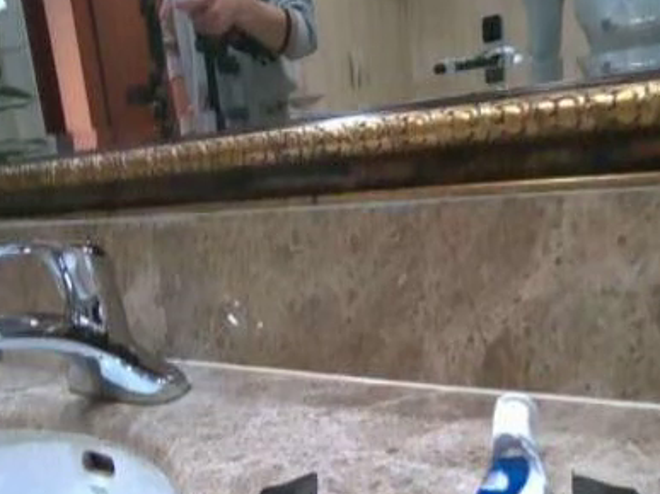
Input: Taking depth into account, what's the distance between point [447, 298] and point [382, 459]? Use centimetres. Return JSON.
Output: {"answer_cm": 12.4}
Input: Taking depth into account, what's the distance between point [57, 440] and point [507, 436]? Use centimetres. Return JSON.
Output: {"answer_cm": 42.5}
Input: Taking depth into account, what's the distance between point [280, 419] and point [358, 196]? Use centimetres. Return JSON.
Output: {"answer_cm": 16.0}
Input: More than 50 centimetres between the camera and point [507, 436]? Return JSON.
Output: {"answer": false}
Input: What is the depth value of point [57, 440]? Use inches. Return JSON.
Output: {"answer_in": 21.5}
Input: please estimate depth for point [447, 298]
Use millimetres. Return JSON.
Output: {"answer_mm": 458}
